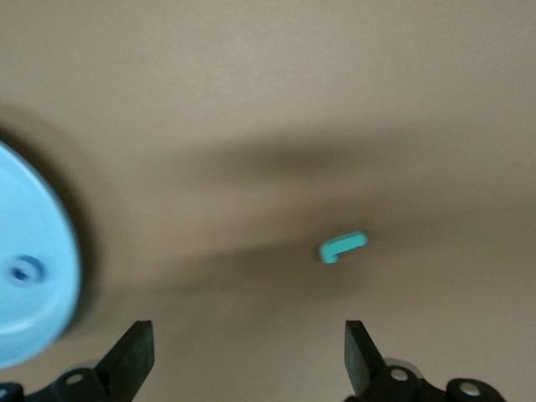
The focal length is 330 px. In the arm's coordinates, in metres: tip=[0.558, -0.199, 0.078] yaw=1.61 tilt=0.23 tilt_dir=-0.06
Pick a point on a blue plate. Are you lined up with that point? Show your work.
Blue plate: at (39, 257)
Spot straight below the gripper: (259, 252)
Error right in the picture ≈ -0.164 m
Error up in the picture ≈ 0.000 m
Picture right, in the arm's axes = (cos(yaw), sin(yaw)) = (cos(1.61), sin(1.61)) = (-0.039, 0.999)
Picture up, in the arm's axes = (-sin(yaw), cos(yaw)) = (-0.999, -0.039)
Move = error right × picture right + error up × picture up = -0.164 × (-0.039, 0.999) + 0.000 × (-0.999, -0.039) = (0.006, -0.164) m
New position = tip + move = (0.558, -0.199) + (0.006, -0.164) = (0.564, -0.363) m
Distance to move = √(0.006² + (-0.164)²) = 0.164 m
Lined up (within 0.02 m)? 0.164 ≥ 0.02, so no
